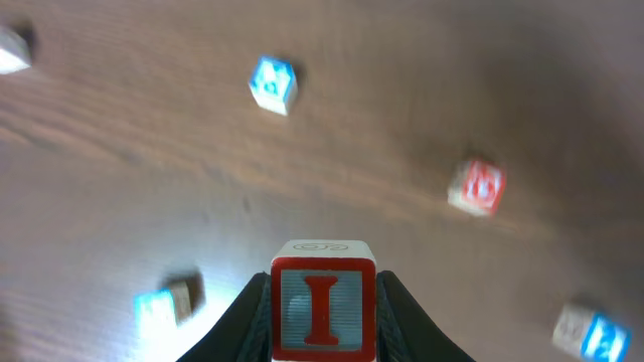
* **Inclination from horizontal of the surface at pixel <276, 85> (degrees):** 0 deg
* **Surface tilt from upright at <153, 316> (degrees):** 87 deg
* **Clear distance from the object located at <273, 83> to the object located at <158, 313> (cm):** 17 cm
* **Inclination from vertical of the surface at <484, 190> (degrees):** 89 deg
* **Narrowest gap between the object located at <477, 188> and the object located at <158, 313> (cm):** 23 cm
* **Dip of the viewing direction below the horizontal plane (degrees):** 82 deg
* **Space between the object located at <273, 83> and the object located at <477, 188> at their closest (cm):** 15 cm
